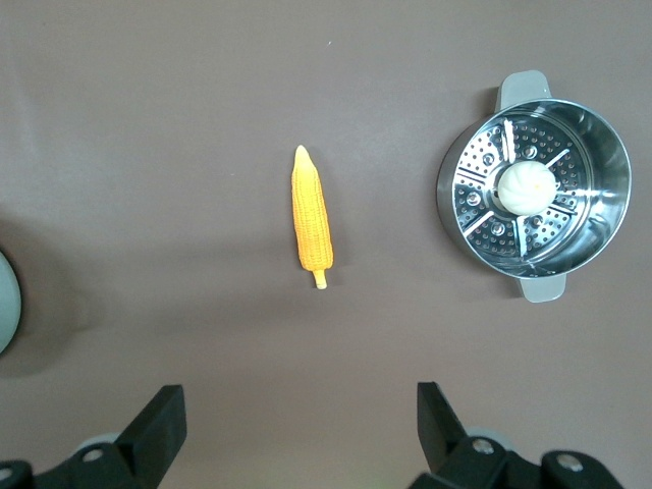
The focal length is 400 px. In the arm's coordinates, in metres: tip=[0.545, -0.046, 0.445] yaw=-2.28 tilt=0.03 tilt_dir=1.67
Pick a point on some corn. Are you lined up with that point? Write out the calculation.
Corn: pixel (309, 208)
Spot straight below the gripper: (324, 248)
Error right in the image: about -0.020 m
Error up in the image: about 0.058 m
Image right, in the arm's axes = (cos(yaw), sin(yaw)) = (cos(-2.28), sin(-2.28)) = (-0.651, -0.759)
Image up, in the arm's axes = (-sin(yaw), cos(yaw)) = (0.759, -0.651)
Move = error right * image right + error up * image up = -0.020 * (-0.651, -0.759) + 0.058 * (0.759, -0.651) = (0.057, -0.023) m
Target = tip + move = (0.545, -0.046) + (0.057, -0.023) = (0.602, -0.069) m
Length of the move = sqrt(0.057^2 + (-0.023)^2) = 0.061 m
Lined up (within 0.02 m)? 0.061 >= 0.02, so no
